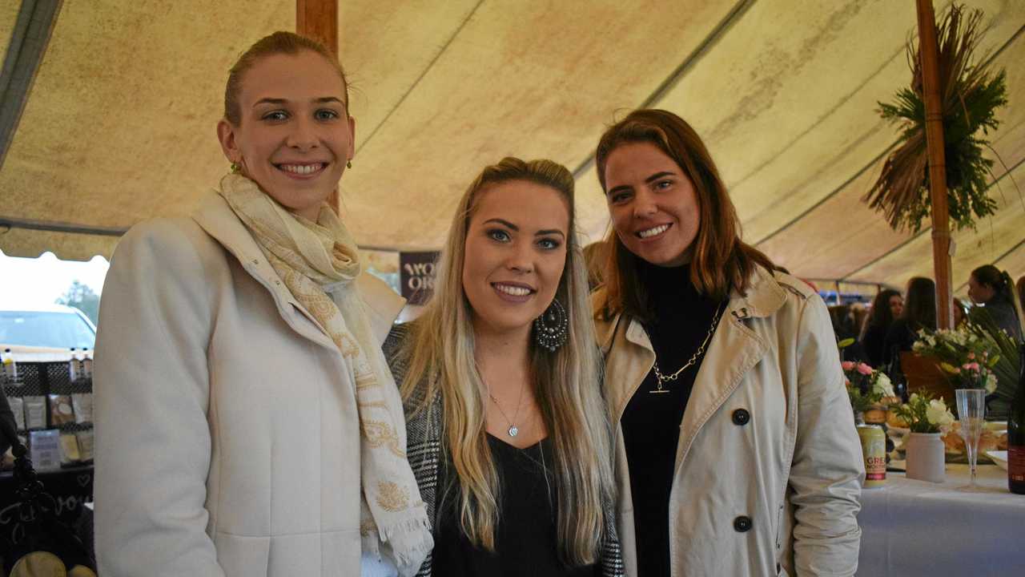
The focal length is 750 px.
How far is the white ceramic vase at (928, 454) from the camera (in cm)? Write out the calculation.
Edge pixels: (925, 433), (925, 481)
True size ≈ 15.3 cm
Size in the image = 481 - 433 = 48 px
Distance from the camera = focal length * true size / size in the image = 750 * 15.3 / 48 = 239.1 cm
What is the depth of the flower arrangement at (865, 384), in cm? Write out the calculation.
Edge pixels: (848, 360), (862, 413)
True size ≈ 18.6 cm
Size in the image = sqrt((862 - 848)^2 + (413 - 360)^2) = 55 px
Distance from the camera = focal length * true size / size in the image = 750 * 18.6 / 55 = 253.6 cm
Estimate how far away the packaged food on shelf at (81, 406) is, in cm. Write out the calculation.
Edge pixels: (81, 393), (81, 423)
True size ≈ 13.5 cm
Size in the image = 423 - 393 = 30 px
Distance from the camera = focal length * true size / size in the image = 750 * 13.5 / 30 = 337.5 cm
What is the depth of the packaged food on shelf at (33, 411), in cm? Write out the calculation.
Edge pixels: (34, 395), (34, 430)
True size ≈ 14.5 cm
Size in the image = 430 - 395 = 35 px
Distance from the camera = focal length * true size / size in the image = 750 * 14.5 / 35 = 310.7 cm
